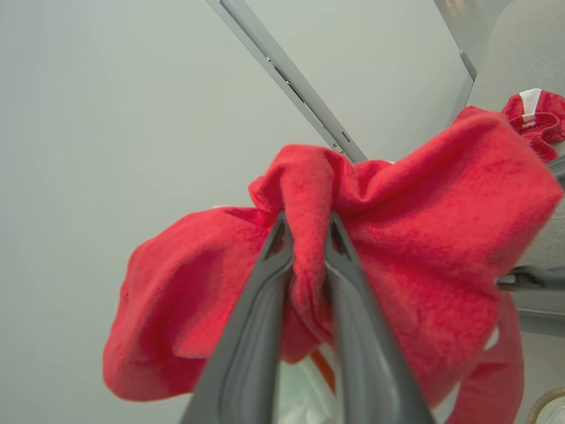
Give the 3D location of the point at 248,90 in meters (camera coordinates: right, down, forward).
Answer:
(-0.072, -0.266, 0.619)

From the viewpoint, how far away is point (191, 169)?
53.4cm

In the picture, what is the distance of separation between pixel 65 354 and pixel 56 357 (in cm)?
1.1

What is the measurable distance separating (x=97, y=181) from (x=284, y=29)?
0.554 meters

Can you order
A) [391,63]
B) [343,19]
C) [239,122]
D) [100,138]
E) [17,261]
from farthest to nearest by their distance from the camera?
1. [391,63]
2. [343,19]
3. [239,122]
4. [100,138]
5. [17,261]

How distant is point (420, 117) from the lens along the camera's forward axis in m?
1.007

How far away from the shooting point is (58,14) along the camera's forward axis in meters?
0.424

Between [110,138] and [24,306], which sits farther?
[110,138]

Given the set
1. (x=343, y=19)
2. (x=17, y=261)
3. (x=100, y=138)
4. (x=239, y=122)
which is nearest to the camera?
(x=17, y=261)

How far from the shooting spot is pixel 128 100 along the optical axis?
1.567 ft

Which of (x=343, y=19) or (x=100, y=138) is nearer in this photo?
(x=100, y=138)

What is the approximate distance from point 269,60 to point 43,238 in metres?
0.550

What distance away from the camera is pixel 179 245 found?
0.105m

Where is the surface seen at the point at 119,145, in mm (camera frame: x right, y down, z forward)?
(-261, -108, 467)

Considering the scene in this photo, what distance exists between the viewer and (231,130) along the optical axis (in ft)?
1.931

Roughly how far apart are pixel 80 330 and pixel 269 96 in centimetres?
55.6

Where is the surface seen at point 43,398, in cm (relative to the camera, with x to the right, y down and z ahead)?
(-32.2, 25.3, 39.0)

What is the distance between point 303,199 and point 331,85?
77.4cm

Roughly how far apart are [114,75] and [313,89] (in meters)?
0.455

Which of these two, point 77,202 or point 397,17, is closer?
point 77,202

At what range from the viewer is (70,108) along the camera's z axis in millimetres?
430

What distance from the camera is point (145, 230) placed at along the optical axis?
48.2 centimetres

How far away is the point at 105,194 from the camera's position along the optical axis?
1.481 ft
